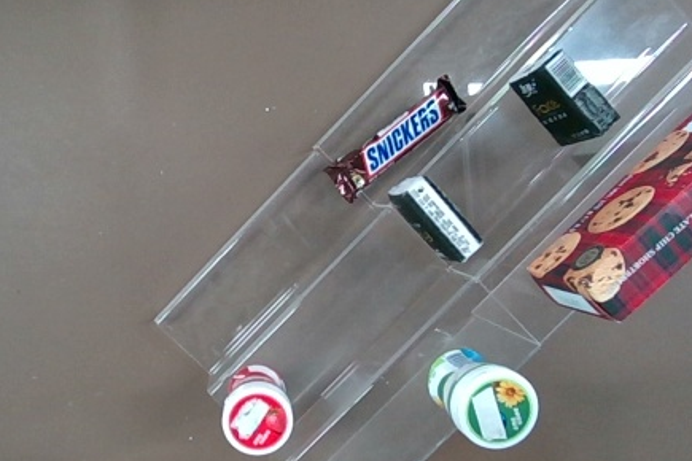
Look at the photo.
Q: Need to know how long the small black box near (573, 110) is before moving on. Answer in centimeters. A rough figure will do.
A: 7
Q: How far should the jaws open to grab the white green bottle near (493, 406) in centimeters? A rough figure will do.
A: 5
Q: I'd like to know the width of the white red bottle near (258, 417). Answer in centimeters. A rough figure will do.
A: 5
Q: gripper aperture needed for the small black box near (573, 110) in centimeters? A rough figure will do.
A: 5
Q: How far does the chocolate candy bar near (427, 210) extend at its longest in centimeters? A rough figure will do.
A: 7
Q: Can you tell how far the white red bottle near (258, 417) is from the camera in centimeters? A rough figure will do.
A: 43
